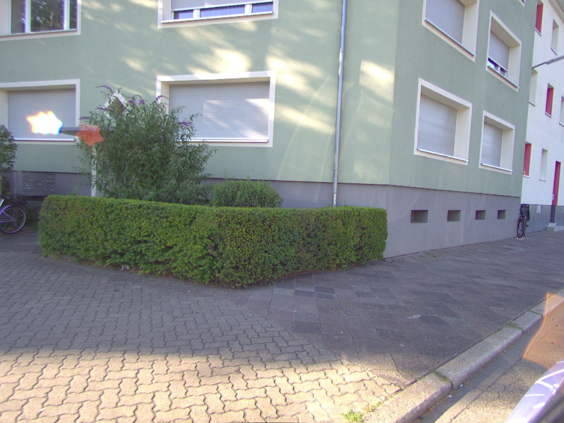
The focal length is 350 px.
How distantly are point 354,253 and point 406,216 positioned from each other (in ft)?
8.05

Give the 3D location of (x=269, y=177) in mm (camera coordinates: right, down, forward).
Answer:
(-243, -649, 6881)

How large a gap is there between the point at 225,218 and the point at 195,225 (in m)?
0.43

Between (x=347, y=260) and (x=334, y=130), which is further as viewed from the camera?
(x=334, y=130)

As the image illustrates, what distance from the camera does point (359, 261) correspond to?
23.2 feet

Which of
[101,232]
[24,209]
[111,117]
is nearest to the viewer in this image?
[101,232]

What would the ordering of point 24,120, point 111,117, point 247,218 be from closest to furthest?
1. point 247,218
2. point 111,117
3. point 24,120

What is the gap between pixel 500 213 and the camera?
12.6m

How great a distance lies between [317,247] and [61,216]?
14.3 ft

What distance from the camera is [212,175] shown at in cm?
861

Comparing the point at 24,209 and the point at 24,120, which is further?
the point at 24,120

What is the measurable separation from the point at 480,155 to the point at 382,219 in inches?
224

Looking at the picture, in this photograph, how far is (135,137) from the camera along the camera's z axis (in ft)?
19.4

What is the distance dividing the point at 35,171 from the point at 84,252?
634 centimetres

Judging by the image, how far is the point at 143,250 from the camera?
507 centimetres

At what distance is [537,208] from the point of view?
16.7 metres

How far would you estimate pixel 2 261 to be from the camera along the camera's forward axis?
5.37 m

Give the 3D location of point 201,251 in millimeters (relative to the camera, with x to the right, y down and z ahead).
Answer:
(-1120, 534, 4851)

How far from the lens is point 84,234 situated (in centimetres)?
531

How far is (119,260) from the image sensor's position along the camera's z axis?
525cm

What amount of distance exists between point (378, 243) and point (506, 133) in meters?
9.29

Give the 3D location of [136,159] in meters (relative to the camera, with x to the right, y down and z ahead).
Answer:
(-2.51, -0.86, 5.95)

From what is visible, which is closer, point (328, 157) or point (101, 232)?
point (101, 232)
